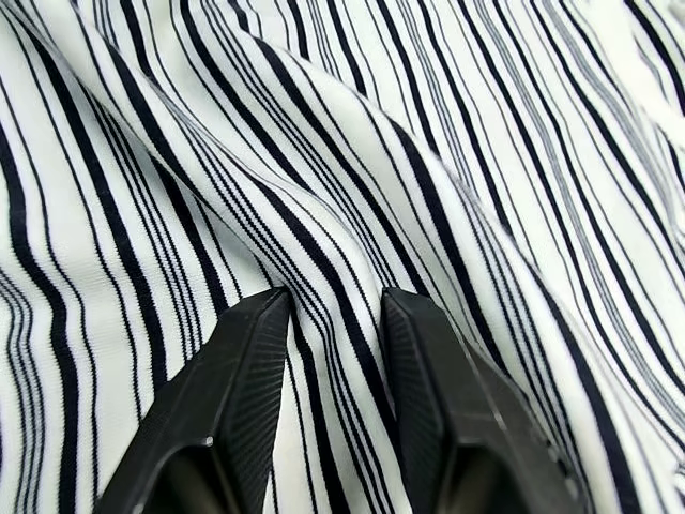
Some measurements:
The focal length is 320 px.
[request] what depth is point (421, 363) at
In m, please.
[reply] 0.064 metres.
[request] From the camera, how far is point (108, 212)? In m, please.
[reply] 0.097 metres.
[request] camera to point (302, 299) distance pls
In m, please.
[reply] 0.092 metres.
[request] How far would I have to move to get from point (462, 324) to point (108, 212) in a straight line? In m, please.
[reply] 0.109 metres.
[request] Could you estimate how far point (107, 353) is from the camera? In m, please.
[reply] 0.091 metres.
